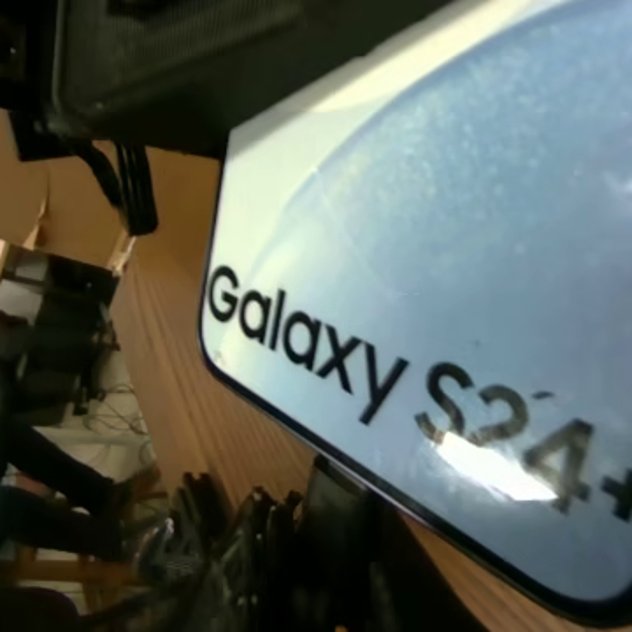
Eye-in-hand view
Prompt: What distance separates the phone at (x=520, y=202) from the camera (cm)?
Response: 5.4

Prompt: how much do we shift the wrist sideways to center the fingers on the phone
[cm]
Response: right: 1.8

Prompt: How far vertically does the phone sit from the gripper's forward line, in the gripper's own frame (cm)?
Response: up: 5.8

